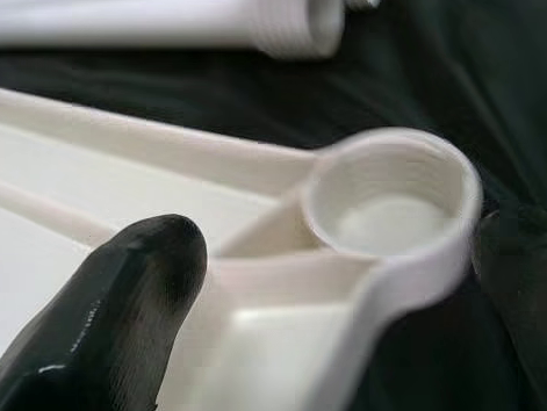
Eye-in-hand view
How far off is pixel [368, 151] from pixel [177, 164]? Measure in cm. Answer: 9.2 centimeters
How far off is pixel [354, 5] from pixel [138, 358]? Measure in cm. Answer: 24.0 centimeters
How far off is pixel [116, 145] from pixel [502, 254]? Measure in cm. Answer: 19.8 centimeters
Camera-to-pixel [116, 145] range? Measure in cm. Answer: 24.0 centimeters
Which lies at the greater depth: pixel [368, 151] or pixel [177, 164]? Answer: pixel [177, 164]
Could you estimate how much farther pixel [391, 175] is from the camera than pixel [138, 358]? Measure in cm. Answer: 9.8 centimeters
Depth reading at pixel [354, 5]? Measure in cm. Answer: 26.0 centimeters
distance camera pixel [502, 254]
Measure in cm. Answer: 8.7 centimeters
